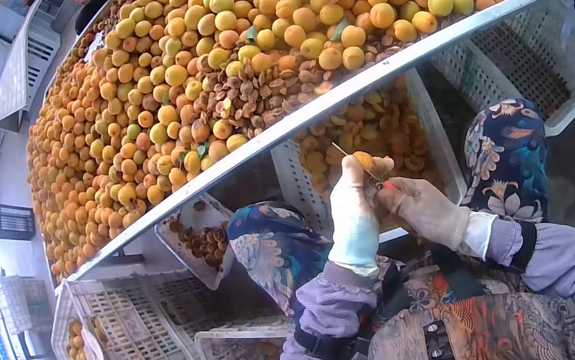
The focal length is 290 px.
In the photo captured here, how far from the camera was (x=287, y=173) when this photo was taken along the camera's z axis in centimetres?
66.1

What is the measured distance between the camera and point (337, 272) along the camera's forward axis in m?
0.327

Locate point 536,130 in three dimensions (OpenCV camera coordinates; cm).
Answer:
(32.6, -6.1, 27.4)

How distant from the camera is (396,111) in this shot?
66.6cm

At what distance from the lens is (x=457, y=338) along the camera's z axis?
9.14 inches

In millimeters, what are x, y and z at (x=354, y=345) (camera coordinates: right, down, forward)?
(75, 208, 312)

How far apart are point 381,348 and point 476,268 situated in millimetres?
198

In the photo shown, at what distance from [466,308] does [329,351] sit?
17.2cm

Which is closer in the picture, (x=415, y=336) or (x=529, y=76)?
(x=415, y=336)

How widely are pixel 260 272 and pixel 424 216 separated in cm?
26.1

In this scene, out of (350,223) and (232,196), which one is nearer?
(350,223)

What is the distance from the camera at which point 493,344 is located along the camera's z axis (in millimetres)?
189

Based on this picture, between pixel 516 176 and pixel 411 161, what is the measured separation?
1.218 ft

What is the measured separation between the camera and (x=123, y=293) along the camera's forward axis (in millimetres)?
736

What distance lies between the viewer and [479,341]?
20.9 cm

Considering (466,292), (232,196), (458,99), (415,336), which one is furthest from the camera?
(232,196)

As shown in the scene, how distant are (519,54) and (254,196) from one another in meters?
1.034

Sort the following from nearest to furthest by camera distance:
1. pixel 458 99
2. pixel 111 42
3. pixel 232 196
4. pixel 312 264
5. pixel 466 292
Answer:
pixel 466 292
pixel 312 264
pixel 111 42
pixel 458 99
pixel 232 196

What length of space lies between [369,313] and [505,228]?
0.710 ft

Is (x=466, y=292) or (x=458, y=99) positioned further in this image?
(x=458, y=99)

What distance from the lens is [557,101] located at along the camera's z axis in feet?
1.894

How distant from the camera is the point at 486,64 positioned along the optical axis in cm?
48.5

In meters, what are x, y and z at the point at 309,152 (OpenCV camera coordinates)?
(0.056, -0.070, 0.740)
